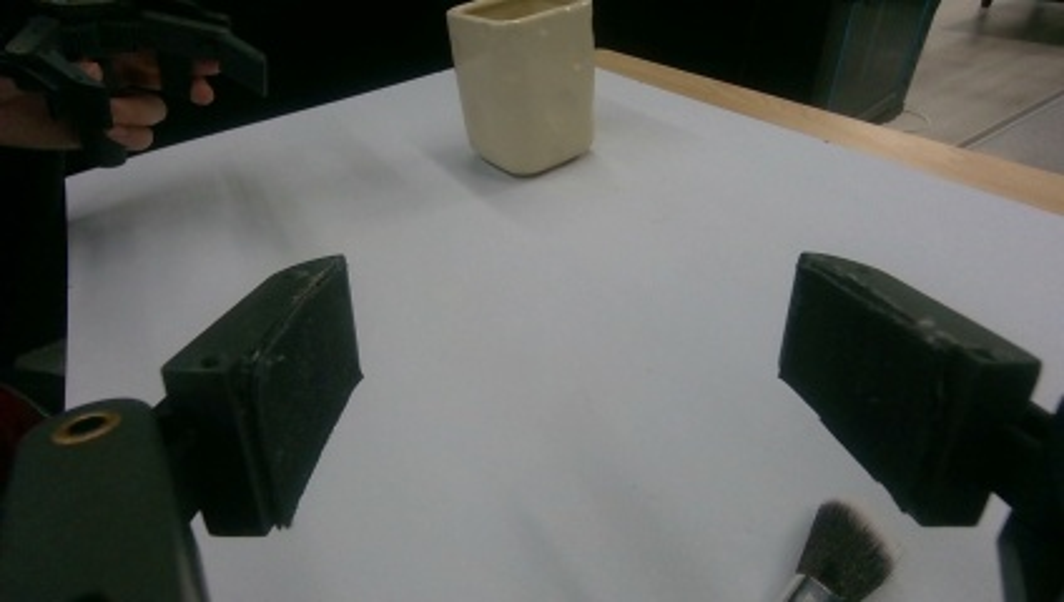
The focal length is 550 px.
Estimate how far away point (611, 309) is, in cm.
28.1
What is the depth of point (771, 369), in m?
0.238
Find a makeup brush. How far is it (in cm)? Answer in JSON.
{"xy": [844, 563], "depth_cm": 17.0}
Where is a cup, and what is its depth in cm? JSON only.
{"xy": [523, 41], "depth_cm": 34.1}
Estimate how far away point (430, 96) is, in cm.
57.4
